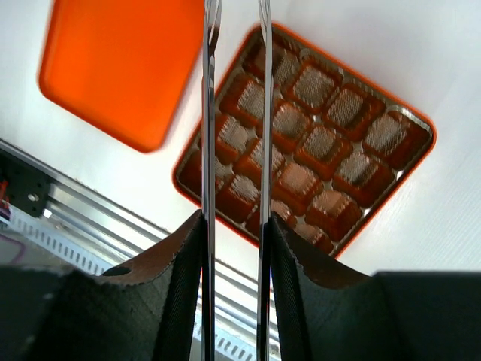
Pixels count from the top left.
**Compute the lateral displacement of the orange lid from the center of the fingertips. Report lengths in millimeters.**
141mm left.

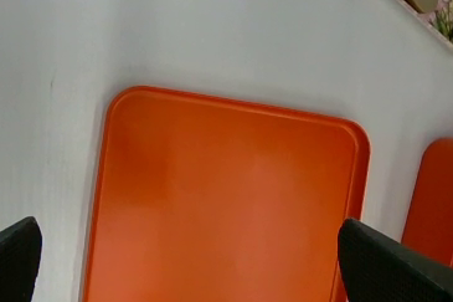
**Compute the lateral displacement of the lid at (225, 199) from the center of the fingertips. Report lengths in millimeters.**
21mm right.

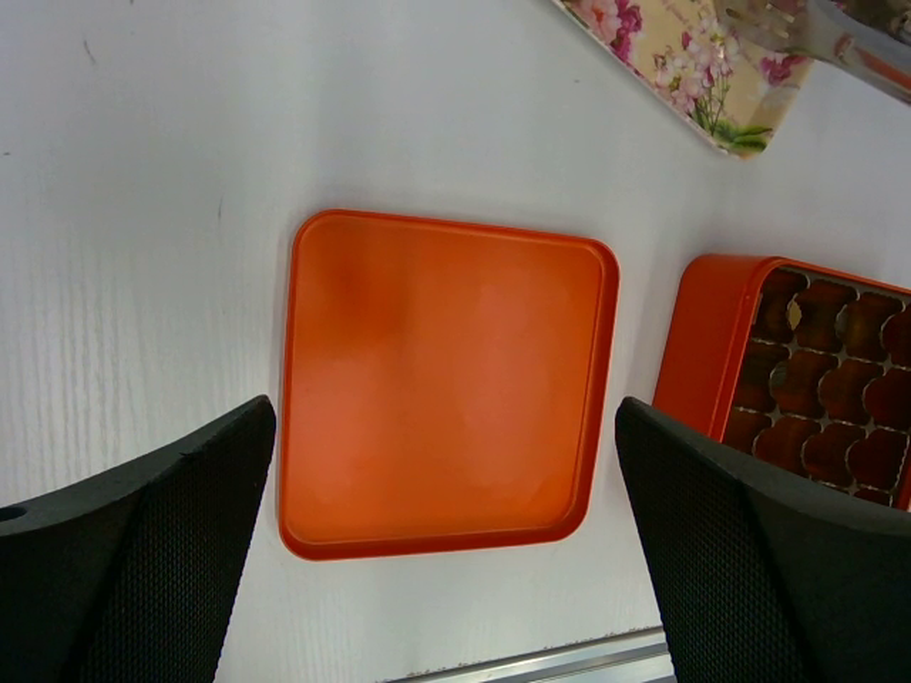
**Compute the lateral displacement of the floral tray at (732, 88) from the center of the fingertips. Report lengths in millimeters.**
174mm right.

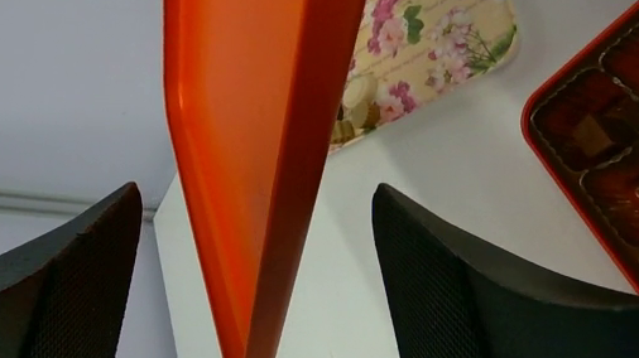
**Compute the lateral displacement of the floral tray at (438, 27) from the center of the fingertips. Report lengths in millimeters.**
142mm right.

